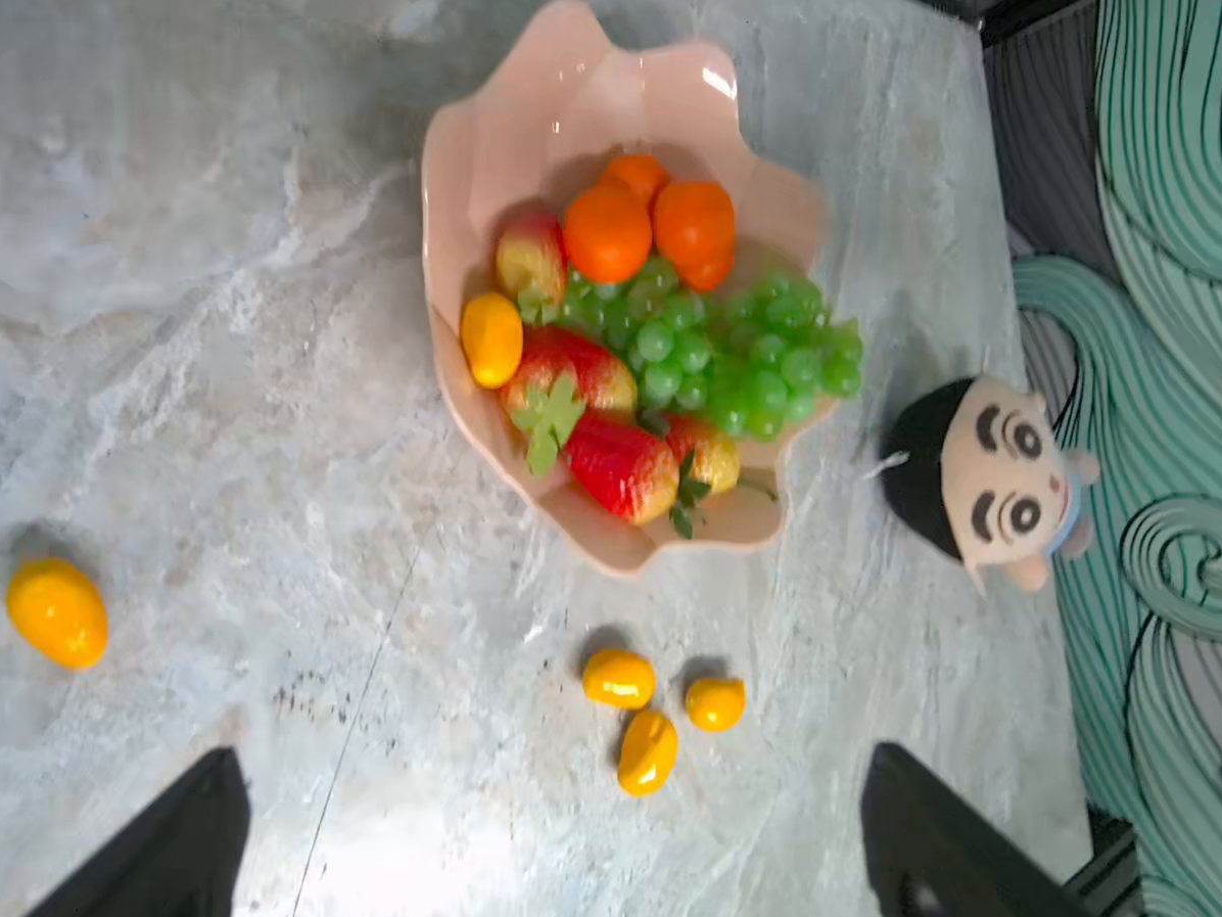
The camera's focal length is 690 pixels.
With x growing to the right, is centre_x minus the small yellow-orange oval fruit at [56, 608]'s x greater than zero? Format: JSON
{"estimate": "yes"}

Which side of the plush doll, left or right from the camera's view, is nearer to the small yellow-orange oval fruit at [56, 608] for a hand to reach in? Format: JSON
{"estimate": "left"}

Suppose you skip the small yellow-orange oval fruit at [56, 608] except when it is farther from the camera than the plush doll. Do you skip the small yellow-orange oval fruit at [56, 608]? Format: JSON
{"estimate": "yes"}

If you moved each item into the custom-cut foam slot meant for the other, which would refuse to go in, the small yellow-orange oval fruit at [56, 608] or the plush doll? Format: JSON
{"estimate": "the plush doll"}

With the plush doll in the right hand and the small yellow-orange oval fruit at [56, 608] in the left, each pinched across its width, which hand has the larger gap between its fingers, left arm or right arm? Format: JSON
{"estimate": "right arm"}

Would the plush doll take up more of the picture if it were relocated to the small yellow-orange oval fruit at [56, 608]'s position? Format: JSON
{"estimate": "yes"}

